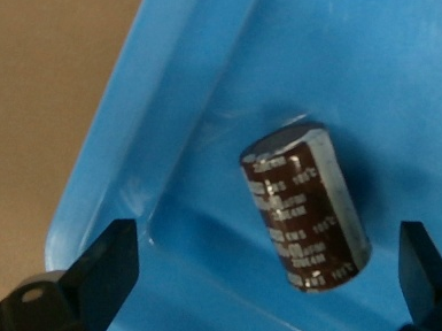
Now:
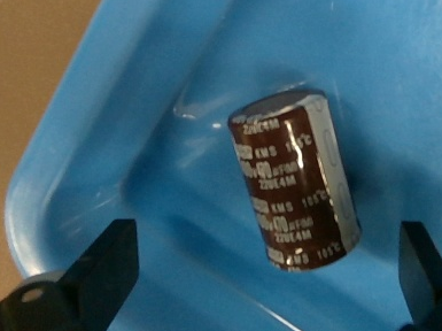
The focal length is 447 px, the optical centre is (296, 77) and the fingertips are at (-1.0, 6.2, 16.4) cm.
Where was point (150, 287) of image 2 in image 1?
[180, 313]
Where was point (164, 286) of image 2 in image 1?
[191, 310]
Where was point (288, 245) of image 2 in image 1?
[305, 269]
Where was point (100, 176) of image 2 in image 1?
[128, 216]
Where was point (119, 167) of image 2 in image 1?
[145, 207]
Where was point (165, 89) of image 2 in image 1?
[181, 130]
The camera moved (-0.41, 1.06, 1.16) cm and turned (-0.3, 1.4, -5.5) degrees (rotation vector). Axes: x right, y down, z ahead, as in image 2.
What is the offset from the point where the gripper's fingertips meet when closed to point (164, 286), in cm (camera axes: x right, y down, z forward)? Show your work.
Match in image 1: (191, 310)
Lens distortion: small, but the point shifts too little to triangulate reliably
Depth ≈ 15.2 cm
Right of the camera = (x − centre x) × depth / focal length = (164 − 296) × 15.2 / 447 = -4.5 cm
Down from the camera = (y − centre y) × depth / focal length = (286 − 77) × 15.2 / 447 = 7.1 cm
Offset = (right, down, depth) − fingertips = (-4.5, 7.1, 15.2) − (-1.0, 6.2, 16.4) = (-3.5, 0.9, -1.2) cm
Between the fingers? maybe
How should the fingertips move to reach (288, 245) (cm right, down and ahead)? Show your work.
Match in image 1: (305, 269)
Lens distortion: small
Corrected for the turn = (305, 269) rotated by (0.3, -1.4, 5.5) degrees = (276, 266)
Parallax in y = 266 − 245 = 21 px
Pixels from centre = 266 − 77 = 189 px
Depth = (focal length × move down − pixels from centre × move ahead) / parallax = (447 × 1.06 − 189 × 1.16) / 21 = (473.82 − 219.24) / 21 = 254.58 / 21 = 12.1 cm
Right of the camera = (x − centre x) × depth / focal length = (288 − 296) × 12.1 / 447 = -0.2 cm
Down from the camera = (y − centre y) × depth / focal length = (245 − 77) × 12.1 / 447 = 4.5 cm
Offset = (right, down, depth) − fingertips = (-0.2, 4.5, 12.1) − (-1.0, 6.2, 16.4) = (0.8, -1.7, -4.3) cm
Between the fingers? no
